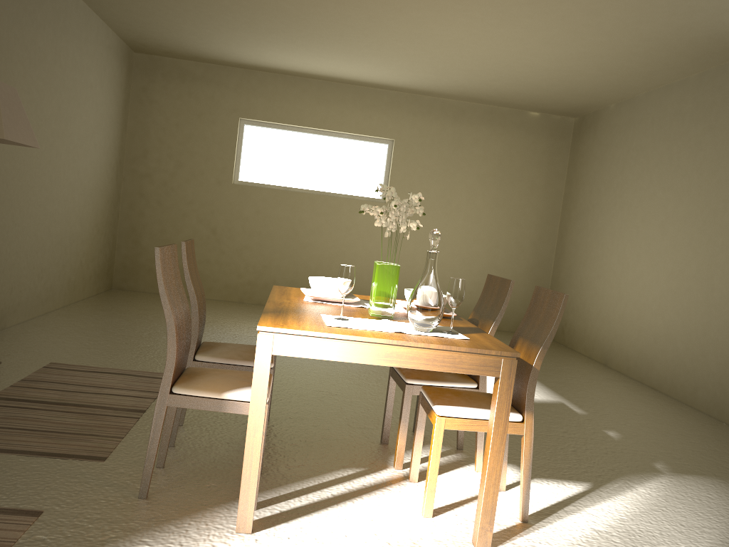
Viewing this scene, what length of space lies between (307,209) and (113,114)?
257 cm

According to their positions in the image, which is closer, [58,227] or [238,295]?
[58,227]

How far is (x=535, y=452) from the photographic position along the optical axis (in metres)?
3.72

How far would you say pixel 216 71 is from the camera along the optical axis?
801 cm

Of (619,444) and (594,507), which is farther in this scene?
(619,444)

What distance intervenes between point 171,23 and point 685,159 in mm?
5207

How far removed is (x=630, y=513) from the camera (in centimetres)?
301

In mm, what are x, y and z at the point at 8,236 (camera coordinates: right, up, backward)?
(-2844, 298, -5038)

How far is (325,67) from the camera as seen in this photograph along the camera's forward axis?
7444 millimetres

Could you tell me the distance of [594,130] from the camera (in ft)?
25.9

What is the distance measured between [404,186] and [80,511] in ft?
21.4

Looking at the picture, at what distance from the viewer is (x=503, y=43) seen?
18.8 ft

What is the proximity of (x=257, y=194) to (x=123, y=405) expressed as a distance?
4889 millimetres

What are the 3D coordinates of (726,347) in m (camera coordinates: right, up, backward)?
(2.91, -0.60, -5.08)

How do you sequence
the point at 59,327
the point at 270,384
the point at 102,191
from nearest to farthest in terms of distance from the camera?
the point at 270,384, the point at 59,327, the point at 102,191

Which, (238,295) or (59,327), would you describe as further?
(238,295)

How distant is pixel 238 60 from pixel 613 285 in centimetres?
511

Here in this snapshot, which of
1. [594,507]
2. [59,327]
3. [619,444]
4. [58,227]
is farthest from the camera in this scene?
[58,227]

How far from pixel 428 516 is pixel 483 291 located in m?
1.33

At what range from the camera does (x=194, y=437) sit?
10.8 feet

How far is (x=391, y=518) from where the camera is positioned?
8.67 ft

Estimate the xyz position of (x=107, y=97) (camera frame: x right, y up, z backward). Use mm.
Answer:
(-2874, 1967, -7050)

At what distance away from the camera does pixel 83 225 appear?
677 cm
